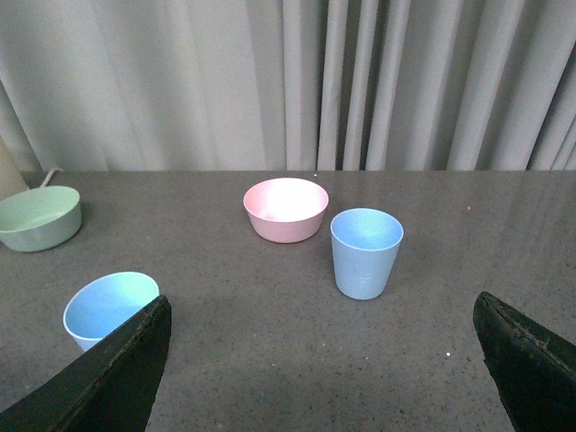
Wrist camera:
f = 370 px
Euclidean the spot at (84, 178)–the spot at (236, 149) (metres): 0.301
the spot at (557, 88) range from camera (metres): 0.601
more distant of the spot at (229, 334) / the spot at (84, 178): spot at (84, 178)
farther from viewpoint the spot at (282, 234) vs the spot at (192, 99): spot at (192, 99)
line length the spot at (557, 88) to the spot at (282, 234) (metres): 0.522
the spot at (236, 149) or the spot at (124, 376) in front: spot at (124, 376)
